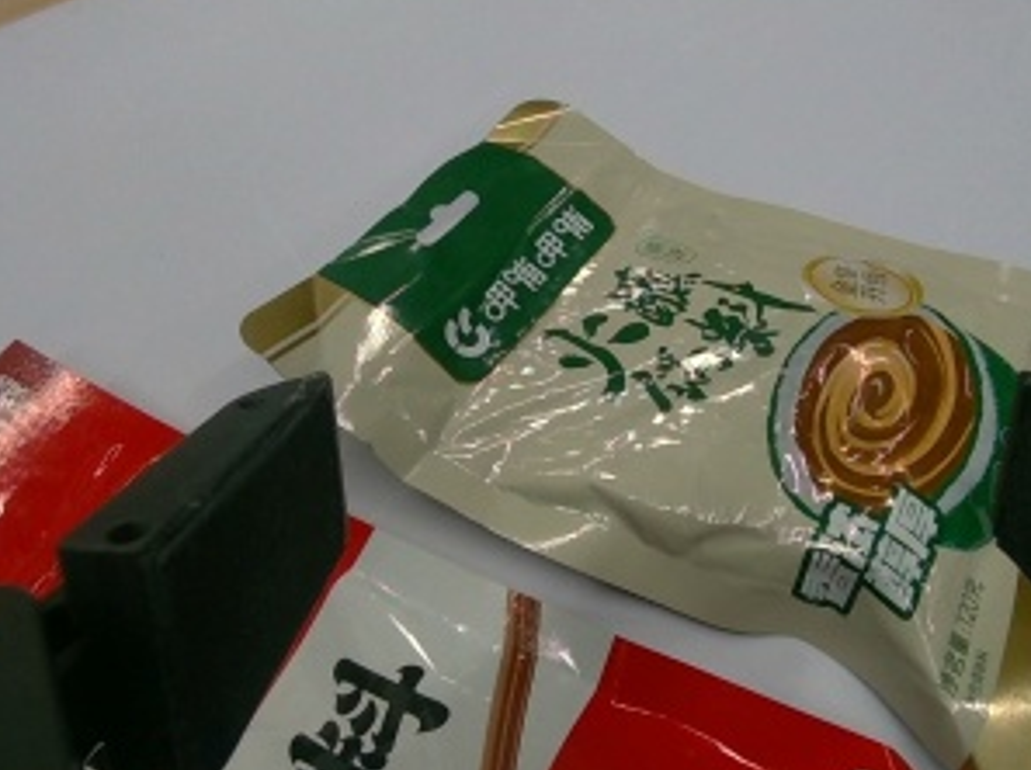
Set the gripper width for the green label seen at (466,261): how wide is it? Give it in centimeters. Around 4.7 cm
Need depth of the green label seen at (466,261) from the camera. Give it in centimeters. Around 19.5 cm
I want to know how far the packet seen at (675,372) is from the camera. Give it in centimeters. Around 17.7 cm
